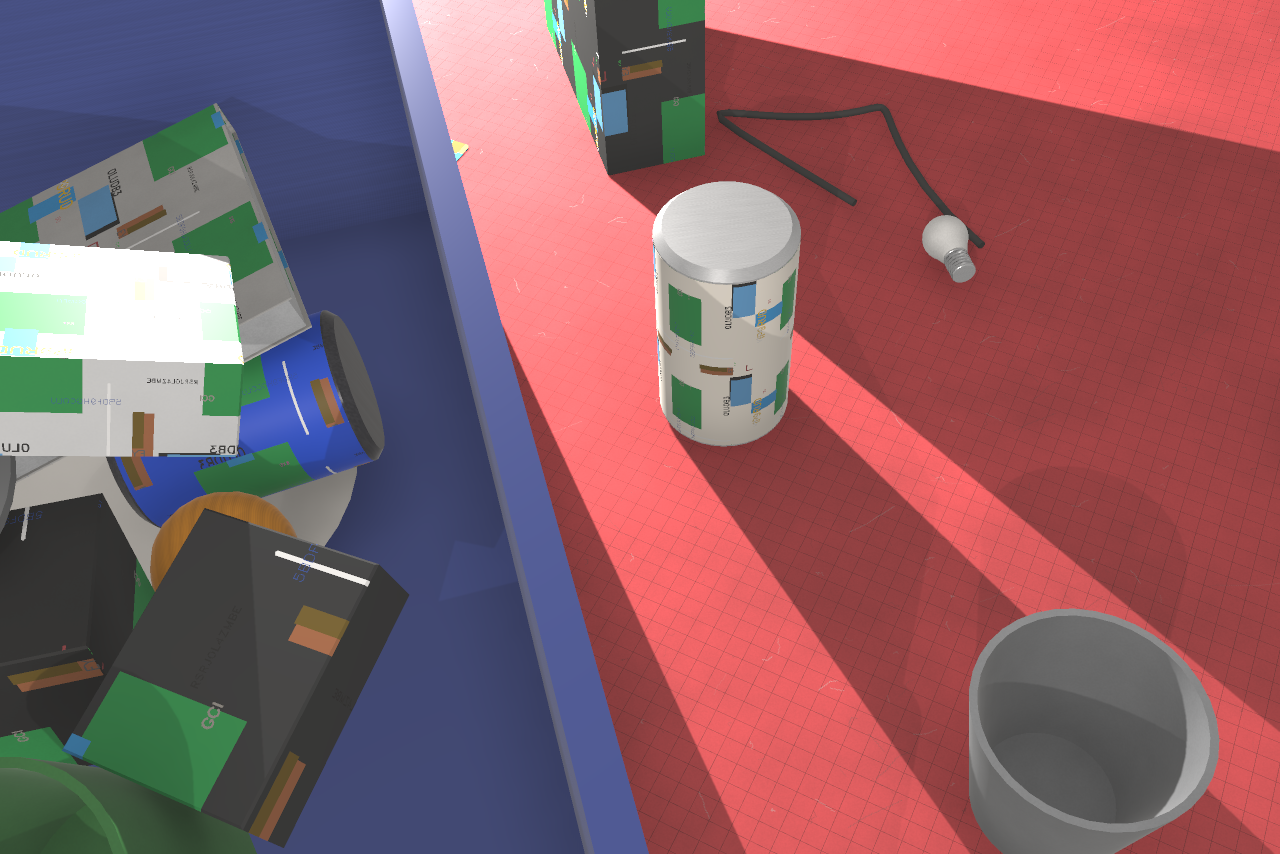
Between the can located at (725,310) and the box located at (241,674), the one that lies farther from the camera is the can.
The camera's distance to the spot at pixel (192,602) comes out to 0.39 m.
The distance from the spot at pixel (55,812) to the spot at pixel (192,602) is 0.09 m.
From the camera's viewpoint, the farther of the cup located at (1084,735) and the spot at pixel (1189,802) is the cup located at (1084,735).
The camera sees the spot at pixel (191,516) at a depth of 0.50 m.
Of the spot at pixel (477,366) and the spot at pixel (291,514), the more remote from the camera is the spot at pixel (291,514).
